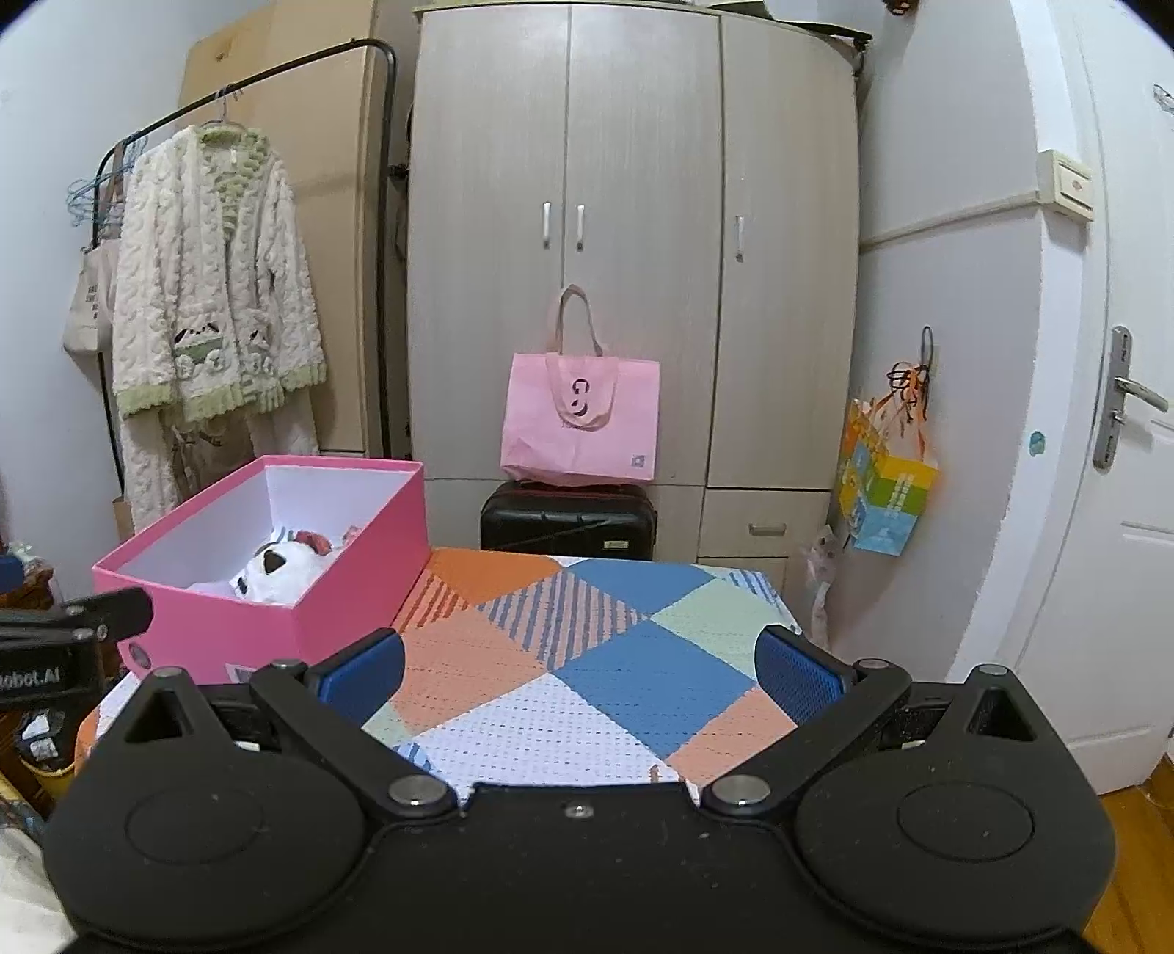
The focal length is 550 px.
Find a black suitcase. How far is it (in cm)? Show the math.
Position in the image: (569, 525)
Opposite edges: (480, 514), (657, 524)
Size in pixels = √((657 − 480)² + (524 − 514)²) = 177 px
Real size ≈ 35.3 cm
Distance = focal length × real size / size in pixels = 550 × 35.3 / 177 = 109.7 cm
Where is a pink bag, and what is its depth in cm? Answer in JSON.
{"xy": [580, 410], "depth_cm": 110.1}
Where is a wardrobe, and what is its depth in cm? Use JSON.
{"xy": [630, 257], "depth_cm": 108.8}
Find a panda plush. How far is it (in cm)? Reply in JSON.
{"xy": [276, 572], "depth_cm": 36.8}
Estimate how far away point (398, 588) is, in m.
0.475
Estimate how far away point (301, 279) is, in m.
1.078
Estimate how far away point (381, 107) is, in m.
1.082
